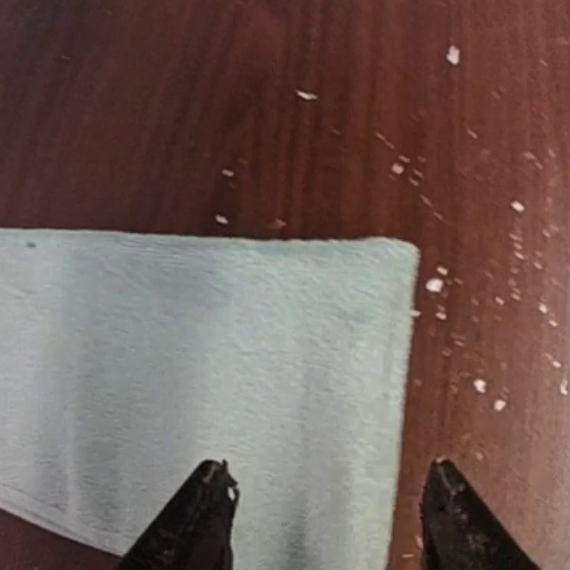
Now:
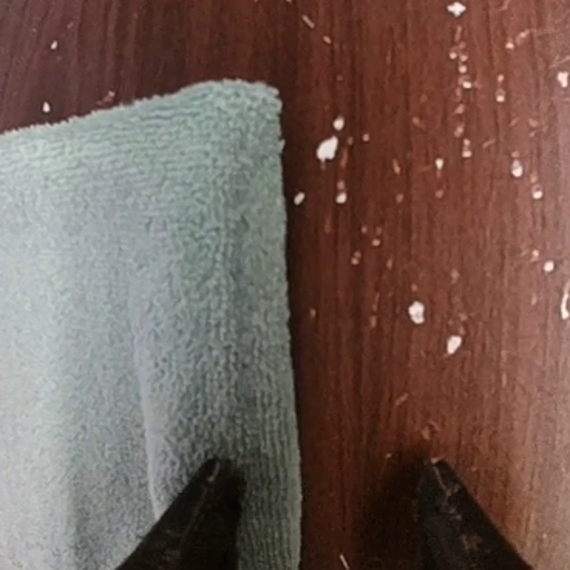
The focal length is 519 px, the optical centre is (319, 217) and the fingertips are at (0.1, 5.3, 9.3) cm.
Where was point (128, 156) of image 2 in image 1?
[330, 275]
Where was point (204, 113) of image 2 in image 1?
[383, 256]
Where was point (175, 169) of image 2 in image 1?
[364, 288]
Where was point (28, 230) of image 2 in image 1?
[224, 308]
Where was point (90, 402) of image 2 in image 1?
[262, 430]
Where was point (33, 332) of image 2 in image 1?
[216, 379]
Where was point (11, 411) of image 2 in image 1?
[185, 434]
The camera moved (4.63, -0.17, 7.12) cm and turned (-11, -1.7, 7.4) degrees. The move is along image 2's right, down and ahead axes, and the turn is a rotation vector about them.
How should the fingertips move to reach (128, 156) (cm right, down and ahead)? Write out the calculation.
Same point in image 1: (330, 275)
Lens distortion: small
With the camera's turn undone = (330, 275) rotated by (11, 1.7, -7.4) degrees = (346, 172)
Disparity in x = 346 - 128 = 218 px
Pixels from centre = 346 - 319 = 27 px
Depth = (focal length · move right - pixels from centre · move ahead) / disparity = (519 · 4.63 - 27 · 7.12) / 218 = (2402.97 - 192.24) / 218 = 2210.73 / 218 = 10.1 cm
Right of the camera ≈ -3.9 cm
Down from the camera ≈ -1.2 cm
Offset = (right, down, depth) - fingertips = (-3.9, -1.2, 10.1) - (0.1, 5.3, 9.3) = (-4.0, -6.5, 0.8) cm
If I closed now, would that point be between the fingertips? no
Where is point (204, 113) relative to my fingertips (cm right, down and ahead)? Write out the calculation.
Same point in image 1: (383, 256)
Lens distortion: small
With the camera's turn undone = (383, 256) rotated by (11, 1.7, -7.4) degrees = (397, 147)
Disparity in x = 397 - 204 = 193 px
Pixels from centre = 397 - 319 = 78 px
Depth = (focal length · move right - pixels from centre · move ahead) / disparity = (519 · 4.63 - 78 · 7.12) / 193 = (2402.97 - 555.36) / 193 = 1847.61 / 193 = 9.6 cm
Right of the camera = (x - centre x) · depth / focal length = (204 - 319) · 9.6 / 519 = -2.1 cm
Down from the camera = (y - centre y) · depth / focal length = (113 - 217) · 9.6 / 519 = -1.9 cm
Offset = (right, down, depth) - fingertips = (-2.1, -1.9, 9.6) - (0.1, 5.3, 9.3) = (-2.2, -7.2, 0.3) cm
If I closed now, would that point be between the fingertips? no
